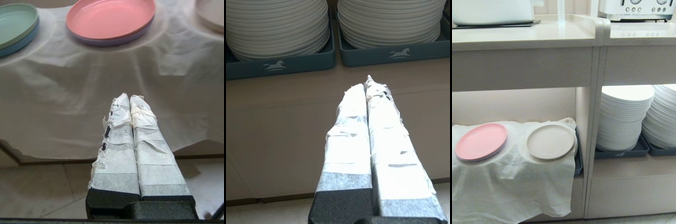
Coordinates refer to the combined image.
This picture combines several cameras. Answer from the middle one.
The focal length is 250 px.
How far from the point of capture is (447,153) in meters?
0.616

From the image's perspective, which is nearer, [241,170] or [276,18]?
[276,18]

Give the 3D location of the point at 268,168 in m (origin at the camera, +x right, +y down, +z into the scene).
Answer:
(-0.168, 0.137, 0.617)

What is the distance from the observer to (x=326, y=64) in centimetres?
51.9

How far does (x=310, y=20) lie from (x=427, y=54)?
0.248 m

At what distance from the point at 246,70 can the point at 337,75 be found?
0.616 ft

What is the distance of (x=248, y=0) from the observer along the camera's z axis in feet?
1.430

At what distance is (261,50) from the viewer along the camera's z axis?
1.648 feet

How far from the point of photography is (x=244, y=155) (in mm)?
576

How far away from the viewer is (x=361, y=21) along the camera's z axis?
0.495 metres

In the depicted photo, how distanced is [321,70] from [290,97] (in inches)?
3.73

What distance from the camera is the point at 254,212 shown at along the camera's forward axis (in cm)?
74.0

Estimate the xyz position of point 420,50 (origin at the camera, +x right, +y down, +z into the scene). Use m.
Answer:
(0.167, -0.127, 0.502)

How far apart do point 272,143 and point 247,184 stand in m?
0.180

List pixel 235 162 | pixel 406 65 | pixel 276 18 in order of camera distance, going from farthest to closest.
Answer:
pixel 235 162 > pixel 406 65 > pixel 276 18

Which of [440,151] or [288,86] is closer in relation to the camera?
[288,86]

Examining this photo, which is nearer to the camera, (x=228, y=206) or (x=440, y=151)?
(x=440, y=151)

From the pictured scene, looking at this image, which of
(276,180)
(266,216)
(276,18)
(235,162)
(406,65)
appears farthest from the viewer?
(266,216)

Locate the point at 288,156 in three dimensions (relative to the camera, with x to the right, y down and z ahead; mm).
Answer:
(-115, 103, 588)

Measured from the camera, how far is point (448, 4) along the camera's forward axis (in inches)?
21.90

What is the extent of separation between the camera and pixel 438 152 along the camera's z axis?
0.611 m

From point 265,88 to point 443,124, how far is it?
1.256 feet
